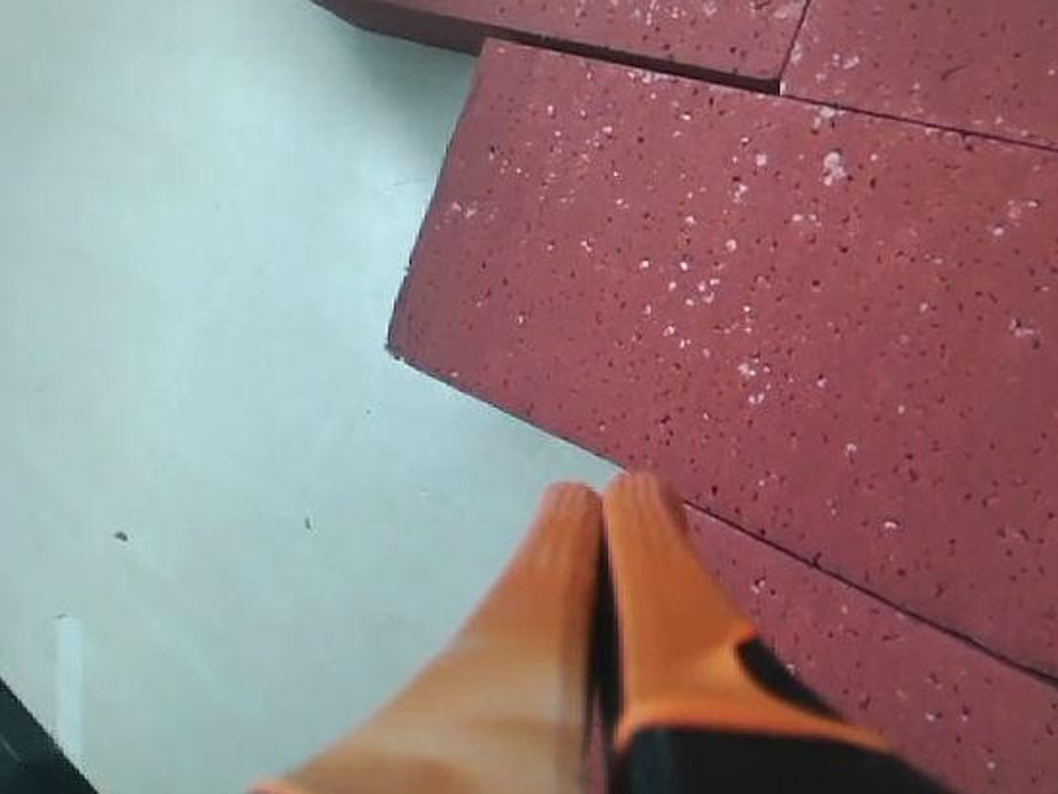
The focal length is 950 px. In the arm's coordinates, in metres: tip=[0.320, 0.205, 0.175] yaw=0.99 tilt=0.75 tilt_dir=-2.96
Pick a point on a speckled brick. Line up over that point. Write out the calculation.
Speckled brick: pixel (912, 352)
Where the gripper would land: (902, 504)
Error right in the picture ≈ 0.004 m
Error up in the picture ≈ 0.038 m
Picture right, in the arm's axes = (cos(yaw), sin(yaw)) = (cos(0.99), sin(0.99)) = (0.549, 0.836)
Picture up, in the arm's axes = (-sin(yaw), cos(yaw)) = (-0.836, 0.549)
Move = error right * picture right + error up * picture up = 0.004 * (0.549, 0.836) + 0.038 * (-0.836, 0.549) = (-0.030, 0.024) m
Target = tip + move = (0.320, 0.205) + (-0.030, 0.024) = (0.290, 0.229) m
Distance to move = sqrt((-0.030)^2 + 0.024^2) = 0.038 m
Lined up before the move (within 0.02 m)? 0.038 >= 0.02, so no
